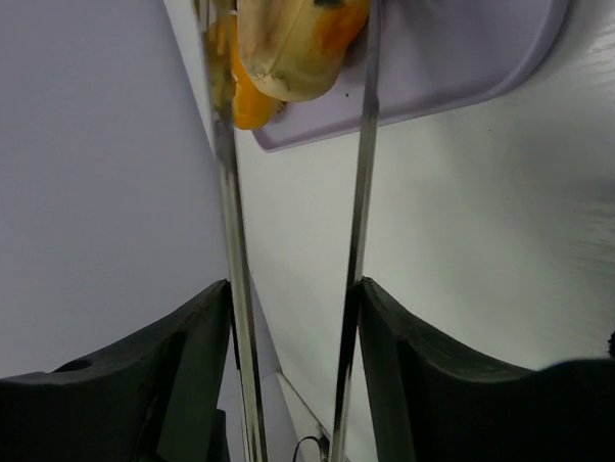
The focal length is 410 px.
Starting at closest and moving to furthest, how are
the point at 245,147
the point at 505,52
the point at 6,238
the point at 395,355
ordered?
1. the point at 395,355
2. the point at 505,52
3. the point at 245,147
4. the point at 6,238

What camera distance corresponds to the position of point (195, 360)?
7.6 centimetres

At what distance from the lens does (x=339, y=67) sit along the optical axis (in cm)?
19.2

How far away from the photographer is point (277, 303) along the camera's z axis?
0.60 meters

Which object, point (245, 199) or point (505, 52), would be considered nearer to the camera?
point (505, 52)

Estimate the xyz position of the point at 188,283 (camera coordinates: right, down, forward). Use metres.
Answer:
(-0.201, 0.089, 0.684)

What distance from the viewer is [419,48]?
164 mm

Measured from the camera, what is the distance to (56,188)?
58.3 centimetres

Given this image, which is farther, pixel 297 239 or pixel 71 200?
pixel 71 200

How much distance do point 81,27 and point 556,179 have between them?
25.36 inches

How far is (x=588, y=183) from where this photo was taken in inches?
4.80

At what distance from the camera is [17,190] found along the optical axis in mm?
565

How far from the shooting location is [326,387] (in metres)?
0.52

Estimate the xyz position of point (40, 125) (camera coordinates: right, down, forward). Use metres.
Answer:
(-0.374, -0.148, 0.562)

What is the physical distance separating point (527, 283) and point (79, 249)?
62.6 cm

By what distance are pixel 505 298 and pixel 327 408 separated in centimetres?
43.6

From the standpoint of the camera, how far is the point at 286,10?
0.16 m

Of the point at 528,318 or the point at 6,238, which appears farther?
the point at 6,238

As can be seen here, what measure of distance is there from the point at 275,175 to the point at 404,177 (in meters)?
0.21

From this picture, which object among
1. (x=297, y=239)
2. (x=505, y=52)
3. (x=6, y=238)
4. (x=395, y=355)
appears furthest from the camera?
(x=6, y=238)

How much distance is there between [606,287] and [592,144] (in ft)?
0.15

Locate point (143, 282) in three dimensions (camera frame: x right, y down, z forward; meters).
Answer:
(-0.266, 0.084, 0.654)
